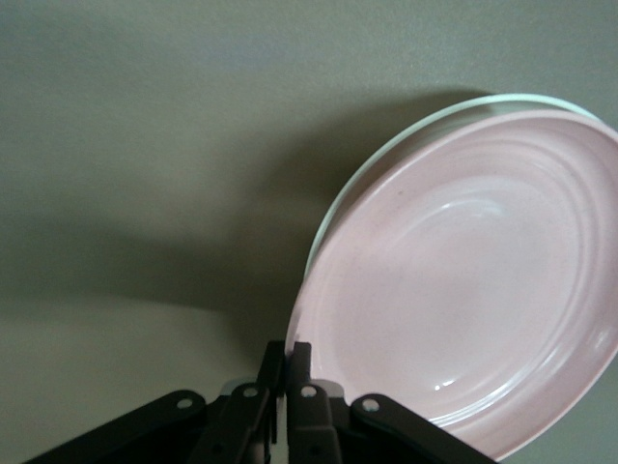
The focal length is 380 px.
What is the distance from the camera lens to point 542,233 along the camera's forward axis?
0.661 feet

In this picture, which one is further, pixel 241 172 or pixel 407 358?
pixel 407 358

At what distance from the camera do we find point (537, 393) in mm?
225

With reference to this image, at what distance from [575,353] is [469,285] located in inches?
3.30

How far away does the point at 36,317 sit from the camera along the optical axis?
0.622ft

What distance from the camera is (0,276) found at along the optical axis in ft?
0.583

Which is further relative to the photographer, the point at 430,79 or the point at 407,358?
the point at 407,358

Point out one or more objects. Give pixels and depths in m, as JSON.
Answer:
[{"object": "pink plate", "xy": [463, 290], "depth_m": 0.207}]

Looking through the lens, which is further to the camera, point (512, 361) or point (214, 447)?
point (512, 361)

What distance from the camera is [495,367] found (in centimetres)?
22.6

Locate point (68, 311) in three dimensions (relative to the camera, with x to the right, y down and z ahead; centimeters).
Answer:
(-12.6, 3.9, 19.1)

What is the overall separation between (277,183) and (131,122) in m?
0.070

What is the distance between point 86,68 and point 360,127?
4.73 inches

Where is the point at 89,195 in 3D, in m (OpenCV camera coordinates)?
(-0.102, -0.019, 0.170)

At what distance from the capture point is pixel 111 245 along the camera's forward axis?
0.181 metres

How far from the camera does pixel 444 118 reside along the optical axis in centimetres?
18.0

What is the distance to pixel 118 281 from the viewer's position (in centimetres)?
19.0

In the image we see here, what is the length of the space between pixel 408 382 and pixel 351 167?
4.92 inches
